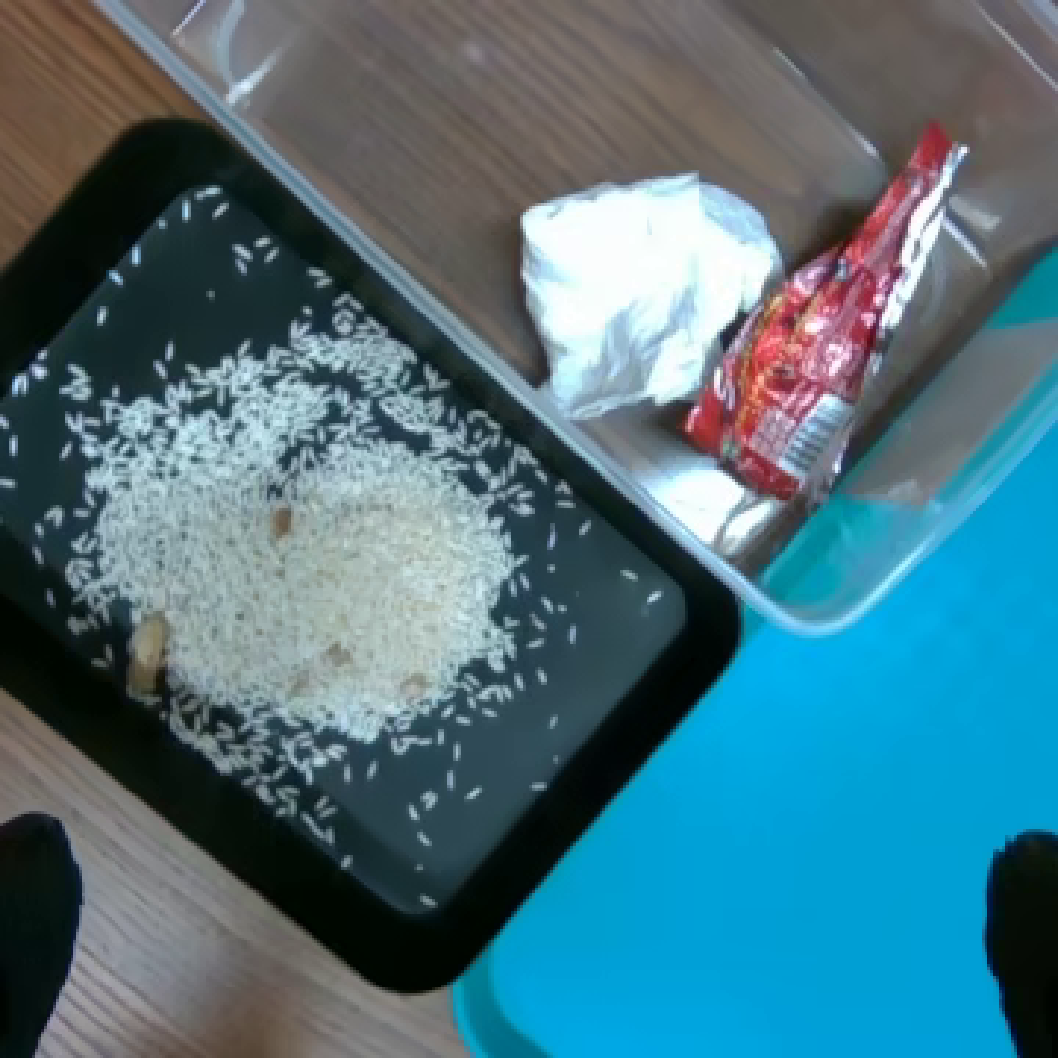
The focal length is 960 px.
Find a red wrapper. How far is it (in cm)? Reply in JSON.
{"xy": [774, 412], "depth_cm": 33.8}
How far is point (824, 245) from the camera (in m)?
0.37
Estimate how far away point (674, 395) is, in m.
0.33
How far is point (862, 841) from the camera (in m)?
0.38
